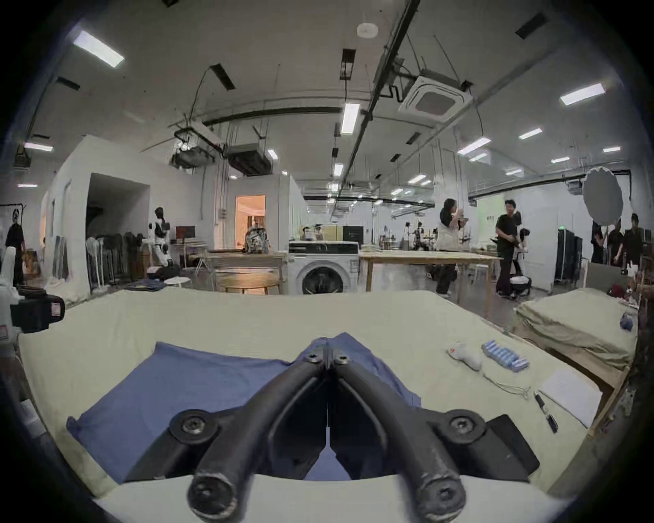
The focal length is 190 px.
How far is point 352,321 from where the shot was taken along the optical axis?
0.729 metres

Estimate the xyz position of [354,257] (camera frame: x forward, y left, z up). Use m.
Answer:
(1.587, -0.229, 0.036)

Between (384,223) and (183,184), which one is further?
(384,223)

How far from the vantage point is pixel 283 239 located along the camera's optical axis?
647.4cm

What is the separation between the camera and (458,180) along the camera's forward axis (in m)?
5.438

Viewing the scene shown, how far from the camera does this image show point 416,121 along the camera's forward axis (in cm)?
522.0

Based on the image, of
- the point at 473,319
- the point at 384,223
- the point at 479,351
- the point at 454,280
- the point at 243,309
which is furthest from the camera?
the point at 384,223

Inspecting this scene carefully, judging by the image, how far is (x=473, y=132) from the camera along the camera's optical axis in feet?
15.140

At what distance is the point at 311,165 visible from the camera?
8617mm

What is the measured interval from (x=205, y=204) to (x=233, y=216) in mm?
1118

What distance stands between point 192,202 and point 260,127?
3678 mm

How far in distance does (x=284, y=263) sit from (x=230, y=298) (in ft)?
2.257

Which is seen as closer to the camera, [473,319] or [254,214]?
[473,319]

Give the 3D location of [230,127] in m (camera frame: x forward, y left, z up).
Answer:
(4.991, 3.255, 4.549)

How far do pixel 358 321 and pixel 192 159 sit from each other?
6495 mm

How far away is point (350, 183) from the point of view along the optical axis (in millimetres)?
8631

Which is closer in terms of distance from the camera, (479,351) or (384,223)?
(479,351)

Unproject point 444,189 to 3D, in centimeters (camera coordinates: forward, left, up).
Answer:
(561.3, -407.2, 248.4)

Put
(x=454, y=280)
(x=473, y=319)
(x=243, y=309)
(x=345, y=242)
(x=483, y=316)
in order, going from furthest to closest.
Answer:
(x=454, y=280) → (x=483, y=316) → (x=345, y=242) → (x=243, y=309) → (x=473, y=319)

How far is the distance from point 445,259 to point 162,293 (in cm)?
224.0

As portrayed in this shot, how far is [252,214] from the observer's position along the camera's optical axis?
6971 millimetres

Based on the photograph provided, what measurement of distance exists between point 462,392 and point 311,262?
1382 millimetres

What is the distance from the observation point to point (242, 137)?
19.521 feet
